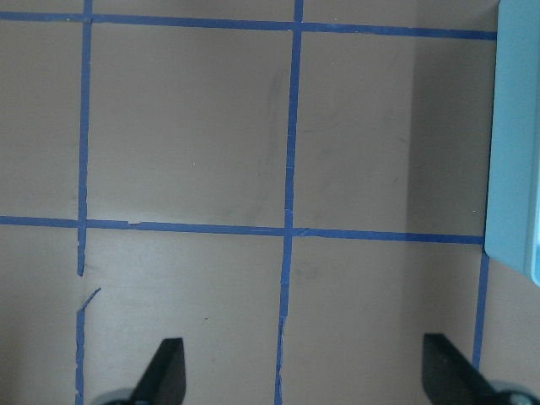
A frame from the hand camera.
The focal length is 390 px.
If you measured straight from the point at (210, 285) to the point at (57, 64) with a ruler, what would you get? (in centimetres) Return JSON. -> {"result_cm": 31.5}
Tell me the distance between the point at (505, 34) and the point at (292, 202). (in centimetres) Return JSON. -> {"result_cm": 30.5}
Report the depth value at the point at (57, 64). (in centimetres) Return JSON. -> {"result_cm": 45.6}
